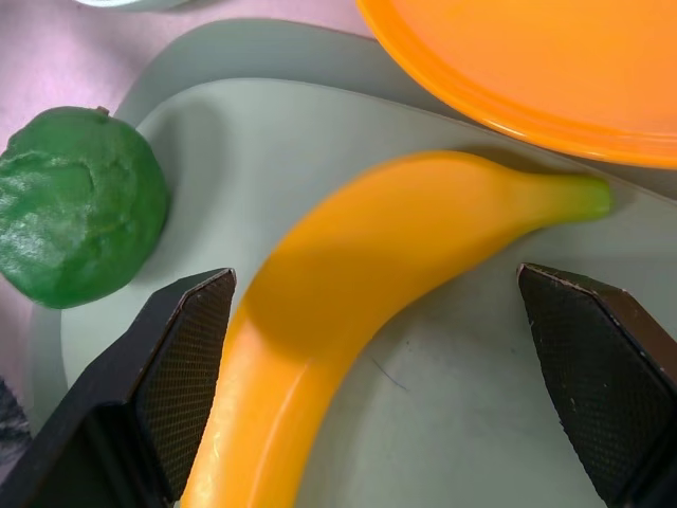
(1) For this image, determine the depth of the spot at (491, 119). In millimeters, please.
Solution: The camera is 98mm from the spot at (491, 119).
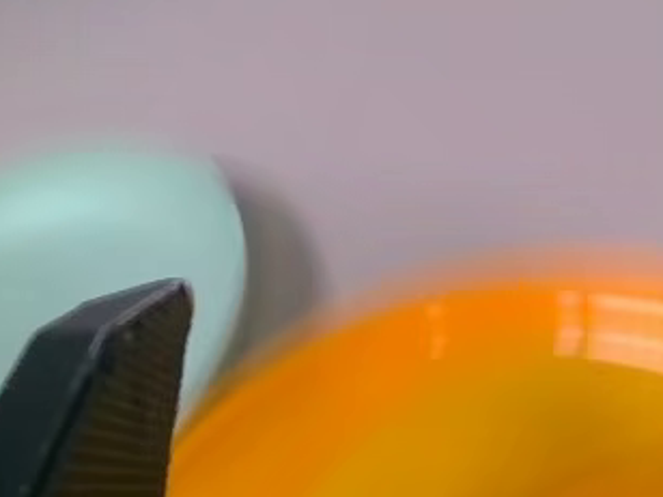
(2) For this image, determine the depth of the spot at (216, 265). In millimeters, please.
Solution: The camera is 270mm from the spot at (216, 265).
